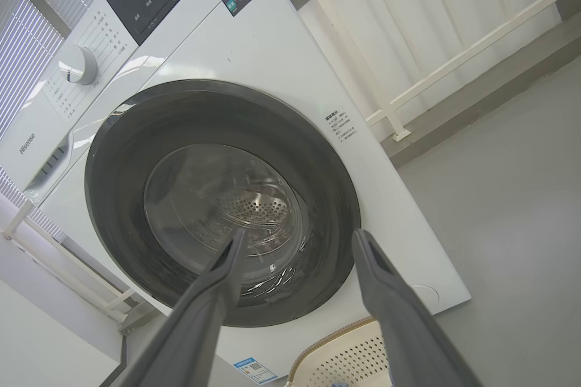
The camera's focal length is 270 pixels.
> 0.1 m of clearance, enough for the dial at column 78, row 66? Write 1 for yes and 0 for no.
1
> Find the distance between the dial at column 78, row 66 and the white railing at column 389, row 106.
Around 109.9 cm
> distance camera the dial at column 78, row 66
Around 37.2 cm
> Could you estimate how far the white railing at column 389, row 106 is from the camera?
Around 116.6 cm
